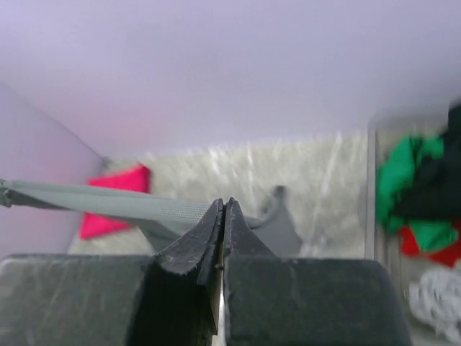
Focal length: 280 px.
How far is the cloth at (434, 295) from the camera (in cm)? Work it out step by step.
Actual size ~ 8.6 cm
Opposite edges: (434, 269), (434, 329)
Size in the image = 329 - 269 = 60 px
Distance from the camera = focal length * actual size / size in the image = 280 * 8.6 / 60 = 40.1 cm
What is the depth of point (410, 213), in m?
0.481
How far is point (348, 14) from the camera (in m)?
0.449
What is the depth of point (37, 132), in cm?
83.2
